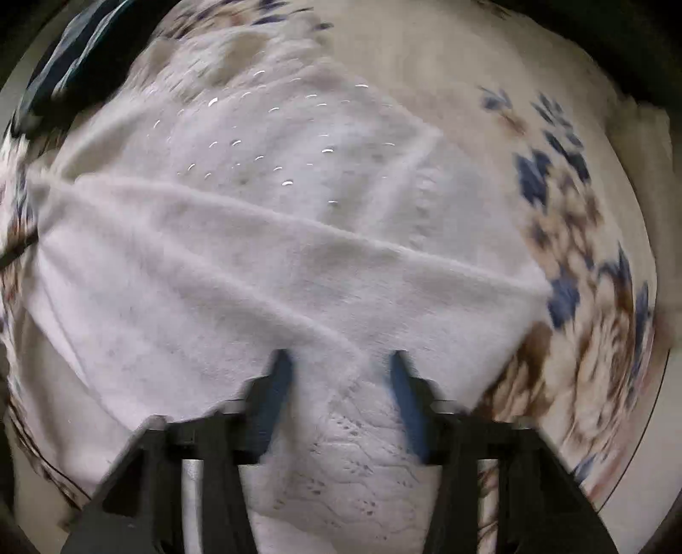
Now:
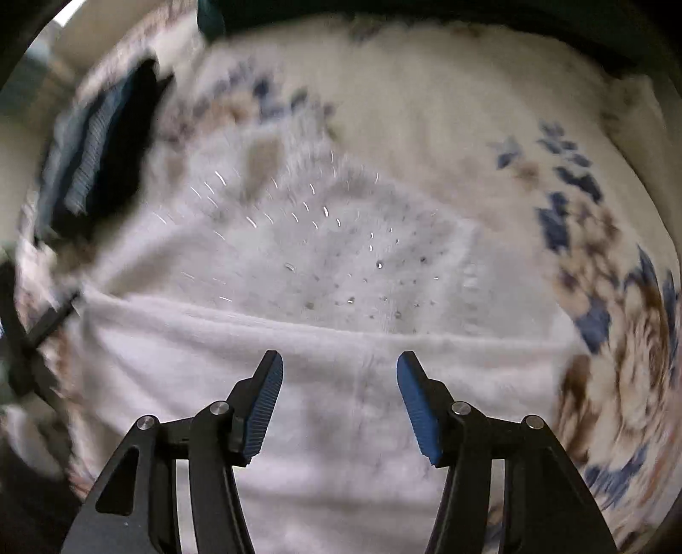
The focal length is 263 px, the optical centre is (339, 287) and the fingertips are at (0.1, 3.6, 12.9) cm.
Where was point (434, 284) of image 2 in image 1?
[383, 182]
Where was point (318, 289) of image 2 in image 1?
[257, 166]
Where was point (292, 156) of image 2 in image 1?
[273, 50]
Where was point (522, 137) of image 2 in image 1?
[516, 95]
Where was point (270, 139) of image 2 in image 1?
[257, 35]
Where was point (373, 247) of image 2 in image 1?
[326, 136]
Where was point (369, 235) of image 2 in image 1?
[326, 125]
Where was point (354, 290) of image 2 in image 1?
[294, 173]
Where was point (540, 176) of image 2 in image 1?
[527, 132]
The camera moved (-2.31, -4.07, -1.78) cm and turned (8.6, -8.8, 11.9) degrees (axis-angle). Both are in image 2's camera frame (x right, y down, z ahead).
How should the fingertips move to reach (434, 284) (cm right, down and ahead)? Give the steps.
Same point in image 1: (383, 182)
Lens distortion: too large to triangulate
Depth by eye ≈ 15.3 cm
Right of the camera ≈ 5.7 cm
Down from the camera ≈ -0.2 cm
Offset = (right, down, depth) - fingertips = (5.7, -0.2, 15.3) - (0.1, 3.6, 12.9) = (5.6, -3.8, 2.4) cm
Would the fingertips close on that exact spot? no
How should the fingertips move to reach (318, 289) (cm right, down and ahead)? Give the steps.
Same point in image 1: (257, 166)
Lens distortion: too large to triangulate
Depth by eye ≈ 16.7 cm
Right of the camera = (x - centre x) · depth / focal length = (318 - 339) · 16.7 / 263 = -1.3 cm
Down from the camera = (y - centre y) · depth / focal length = (289 - 287) · 16.7 / 263 = 0.1 cm
Offset = (right, down, depth) - fingertips = (-1.3, 0.1, 16.7) - (0.1, 3.6, 12.9) = (-1.4, -3.5, 3.8) cm
Would the fingertips close on that exact spot? no
